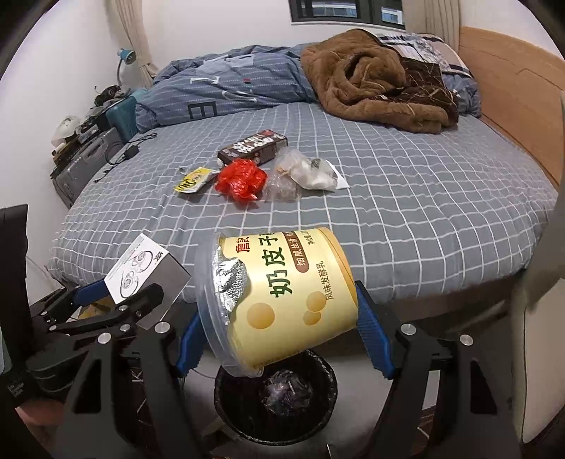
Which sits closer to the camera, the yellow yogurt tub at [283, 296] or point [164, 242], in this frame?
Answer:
the yellow yogurt tub at [283, 296]
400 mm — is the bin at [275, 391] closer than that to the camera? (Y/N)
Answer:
N
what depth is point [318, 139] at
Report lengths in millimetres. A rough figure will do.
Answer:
approx. 577 mm
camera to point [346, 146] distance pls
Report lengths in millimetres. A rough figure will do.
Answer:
approx. 533 mm
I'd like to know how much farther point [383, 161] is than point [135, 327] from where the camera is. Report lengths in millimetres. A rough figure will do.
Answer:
approx. 376 mm
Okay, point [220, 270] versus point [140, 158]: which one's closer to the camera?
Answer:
point [220, 270]
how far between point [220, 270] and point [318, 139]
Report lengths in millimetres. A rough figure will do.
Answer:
approx. 572 mm
